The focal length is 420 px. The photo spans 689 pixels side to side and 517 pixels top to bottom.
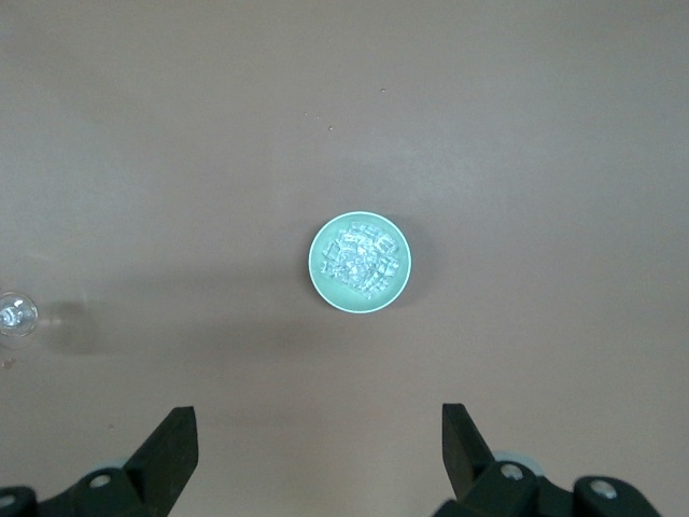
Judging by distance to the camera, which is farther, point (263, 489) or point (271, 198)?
point (263, 489)

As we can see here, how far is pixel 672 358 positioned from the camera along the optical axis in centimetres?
60.3

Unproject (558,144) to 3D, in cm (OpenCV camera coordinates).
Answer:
(29.2, -15.9, 57.2)

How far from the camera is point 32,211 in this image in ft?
1.977

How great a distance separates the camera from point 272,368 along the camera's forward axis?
62.1 centimetres

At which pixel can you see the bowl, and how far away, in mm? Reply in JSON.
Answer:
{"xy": [318, 264], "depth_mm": 573}

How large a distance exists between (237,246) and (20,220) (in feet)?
1.057

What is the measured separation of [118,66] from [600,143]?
677 millimetres

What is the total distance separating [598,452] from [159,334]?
683 millimetres

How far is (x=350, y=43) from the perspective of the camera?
564 millimetres

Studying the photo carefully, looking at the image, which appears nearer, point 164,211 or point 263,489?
point 164,211

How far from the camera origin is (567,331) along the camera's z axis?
60.2cm

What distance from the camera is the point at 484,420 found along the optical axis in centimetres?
62.2

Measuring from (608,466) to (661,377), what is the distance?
0.514 ft

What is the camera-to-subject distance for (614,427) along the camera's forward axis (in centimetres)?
61.7

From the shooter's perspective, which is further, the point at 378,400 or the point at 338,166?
the point at 378,400

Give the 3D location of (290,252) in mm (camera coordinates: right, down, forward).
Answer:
(-82, -11, 600)

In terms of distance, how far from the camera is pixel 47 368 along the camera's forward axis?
63.1 centimetres
